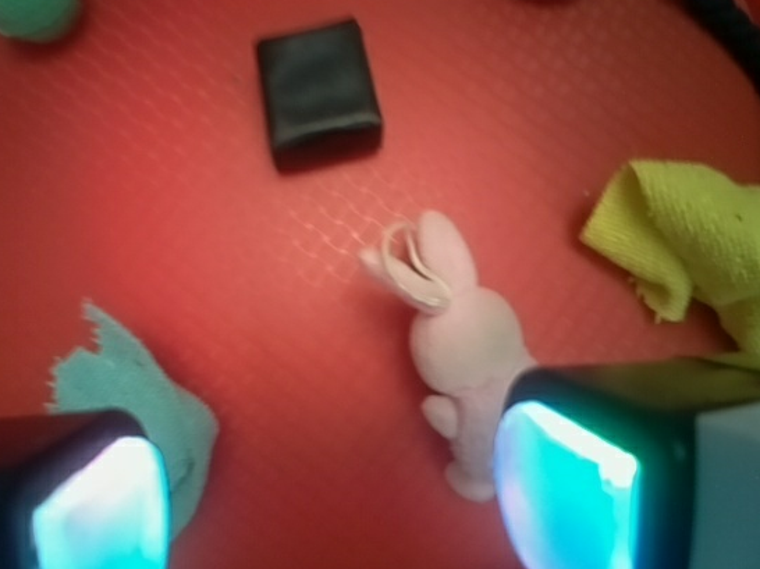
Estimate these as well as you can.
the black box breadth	4.0 centimetres.
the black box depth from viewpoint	16.5 centimetres.
